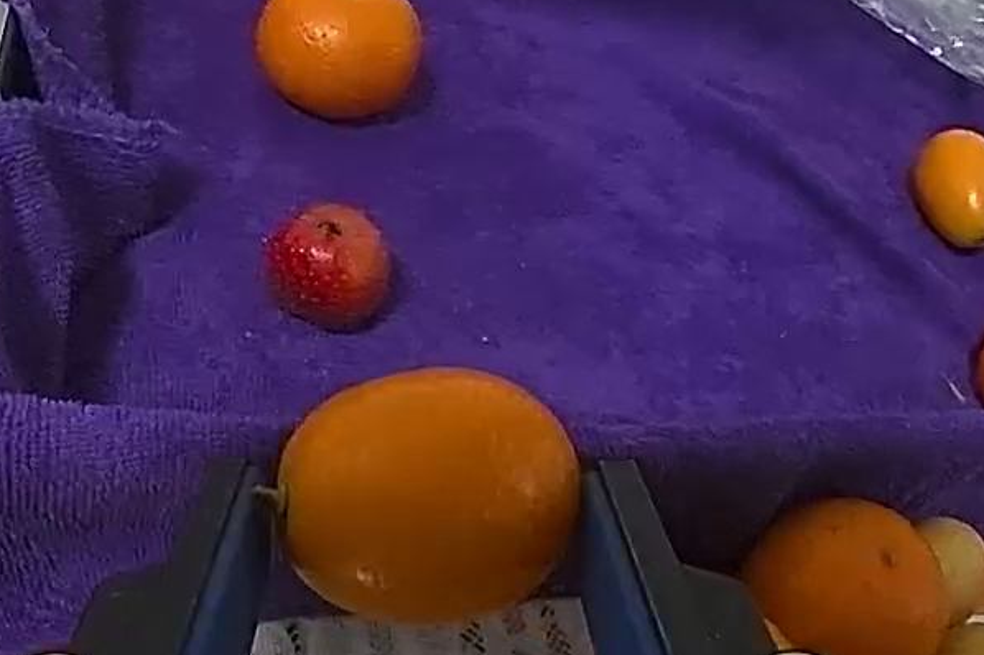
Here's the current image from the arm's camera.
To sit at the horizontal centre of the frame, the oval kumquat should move left.
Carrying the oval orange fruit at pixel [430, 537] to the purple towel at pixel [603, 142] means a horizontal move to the right in the frame.
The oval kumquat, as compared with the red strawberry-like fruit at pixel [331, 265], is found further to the right in the image.
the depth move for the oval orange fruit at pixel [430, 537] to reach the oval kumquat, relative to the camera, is farther
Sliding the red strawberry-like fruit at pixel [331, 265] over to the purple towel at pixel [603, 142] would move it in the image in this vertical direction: up.
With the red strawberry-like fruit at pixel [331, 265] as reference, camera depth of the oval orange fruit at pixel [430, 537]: closer.
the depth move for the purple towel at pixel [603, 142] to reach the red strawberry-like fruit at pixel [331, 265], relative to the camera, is closer
